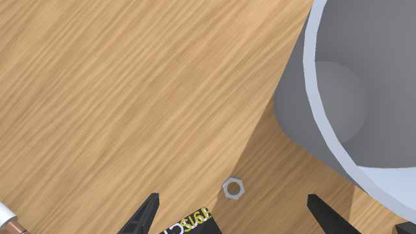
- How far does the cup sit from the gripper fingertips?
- About 104 mm
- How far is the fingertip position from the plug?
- About 155 mm
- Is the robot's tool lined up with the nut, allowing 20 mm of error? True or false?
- True
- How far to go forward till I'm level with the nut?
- About 16 mm
